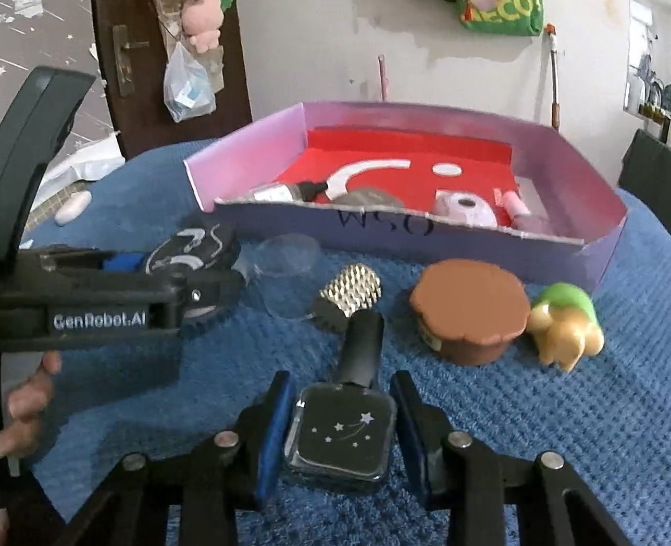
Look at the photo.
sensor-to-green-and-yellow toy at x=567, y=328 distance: 121 millimetres.
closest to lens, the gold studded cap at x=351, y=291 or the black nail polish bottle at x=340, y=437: The black nail polish bottle.
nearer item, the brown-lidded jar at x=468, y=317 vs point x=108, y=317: Point x=108, y=317.
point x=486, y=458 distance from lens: 63 millimetres.
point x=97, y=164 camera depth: 672 millimetres.
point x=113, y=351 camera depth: 166 millimetres.
